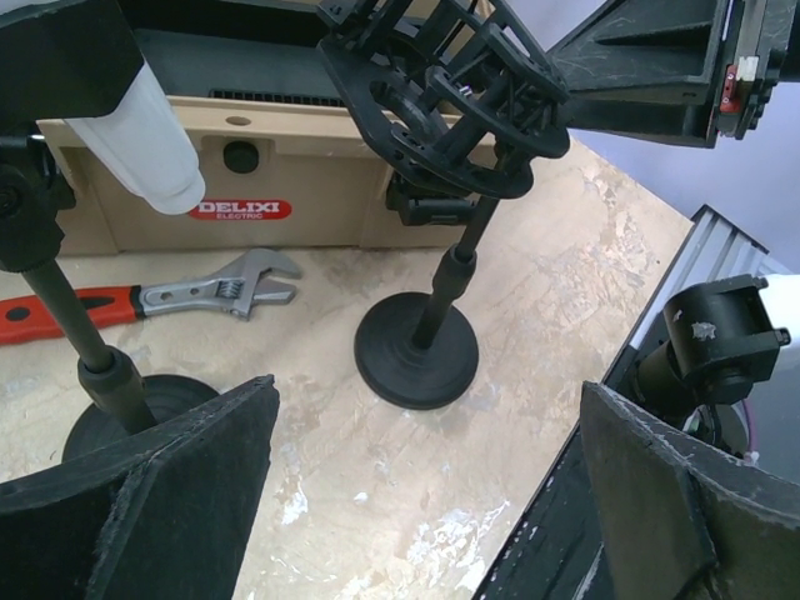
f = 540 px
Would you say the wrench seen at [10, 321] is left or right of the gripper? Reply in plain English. To grasp the wrench seen at [10, 321], the jaws have to slide left.
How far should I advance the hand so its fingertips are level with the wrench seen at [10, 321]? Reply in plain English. Projected onto the approach axis, the distance from the fingertips to the wrench seen at [10, 321] comes to 6.5 inches.
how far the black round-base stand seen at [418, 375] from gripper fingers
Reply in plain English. Distance from the fingertips to the black round-base stand seen at [418, 375]: 12.0 inches.
